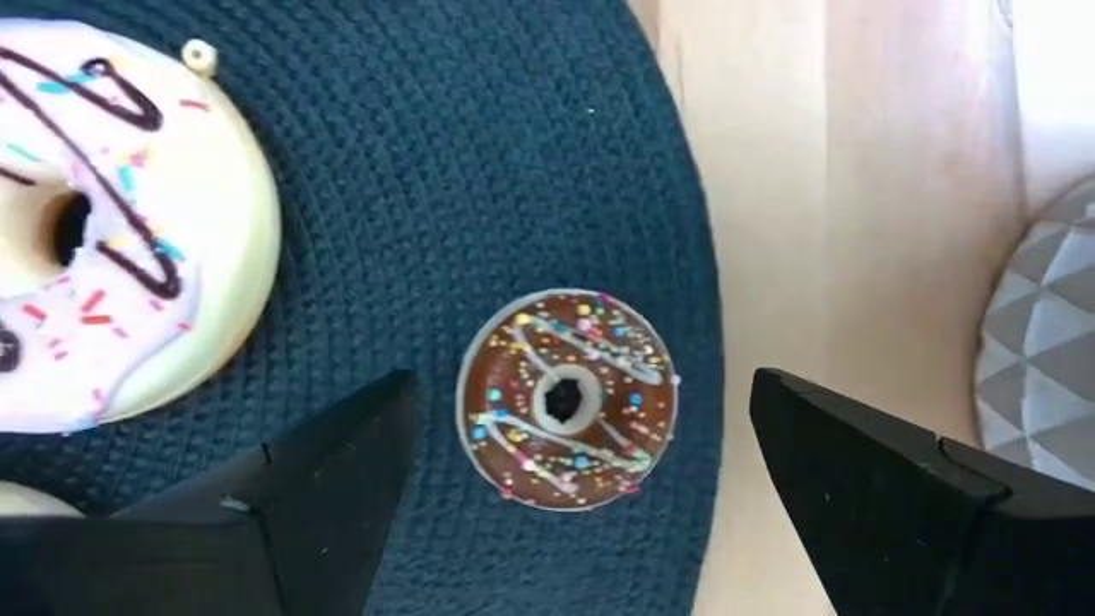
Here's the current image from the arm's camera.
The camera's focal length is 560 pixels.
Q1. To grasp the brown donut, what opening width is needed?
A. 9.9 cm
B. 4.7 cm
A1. B

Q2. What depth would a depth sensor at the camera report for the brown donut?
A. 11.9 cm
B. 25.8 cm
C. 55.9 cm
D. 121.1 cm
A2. A

